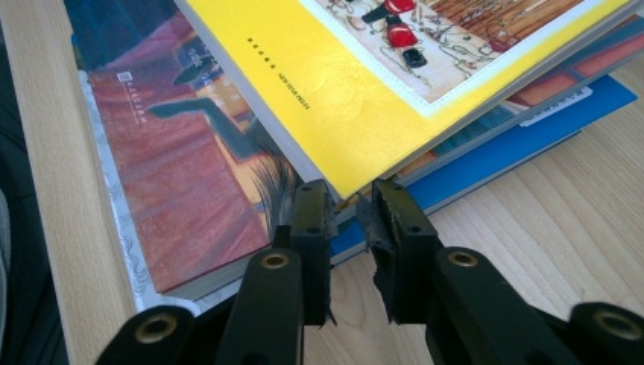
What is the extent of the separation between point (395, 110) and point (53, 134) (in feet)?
0.62

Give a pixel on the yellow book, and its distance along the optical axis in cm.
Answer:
(327, 84), 11.9 cm

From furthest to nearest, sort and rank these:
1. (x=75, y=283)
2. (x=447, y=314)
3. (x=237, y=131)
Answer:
(x=75, y=283) > (x=237, y=131) > (x=447, y=314)

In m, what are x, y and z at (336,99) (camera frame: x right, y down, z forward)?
(0.005, -0.029, 0.116)

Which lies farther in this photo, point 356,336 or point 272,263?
point 356,336

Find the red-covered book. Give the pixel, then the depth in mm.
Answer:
(189, 189), 116 mm

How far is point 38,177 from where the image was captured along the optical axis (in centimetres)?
17.3

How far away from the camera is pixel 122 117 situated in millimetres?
129

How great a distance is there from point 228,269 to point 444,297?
7.1 centimetres

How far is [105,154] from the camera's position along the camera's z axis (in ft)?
0.41

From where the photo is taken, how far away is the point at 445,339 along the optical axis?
0.07 meters

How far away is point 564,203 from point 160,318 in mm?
199

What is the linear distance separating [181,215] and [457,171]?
11.3 centimetres

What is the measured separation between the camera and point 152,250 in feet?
0.34

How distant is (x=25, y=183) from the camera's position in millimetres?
240

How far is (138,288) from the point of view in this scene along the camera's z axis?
10.8 centimetres

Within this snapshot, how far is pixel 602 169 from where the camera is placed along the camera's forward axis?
18.6 cm

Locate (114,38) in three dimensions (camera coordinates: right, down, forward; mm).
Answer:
(-95, -66, 150)

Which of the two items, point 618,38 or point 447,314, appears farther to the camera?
point 618,38
